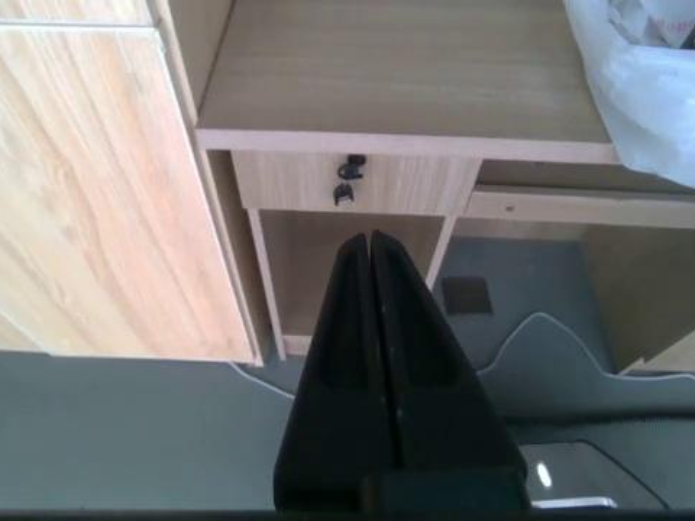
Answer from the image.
Q: Depth reading at the keyed lock seen at (351, 171)?
A: 55.3 centimeters
B: 30.6 centimeters
A: A: 55.3 centimeters
Q: Depth reading at the bag seen at (684, 100)?
A: 31.8 centimeters
B: 15.3 centimeters
C: 45.8 centimeters
D: 22.1 centimeters
A: C: 45.8 centimeters
Q: Depth reading at point (251, 335)?
A: 92.2 centimeters
B: 136.1 centimeters
C: 62.5 centimeters
A: A: 92.2 centimeters
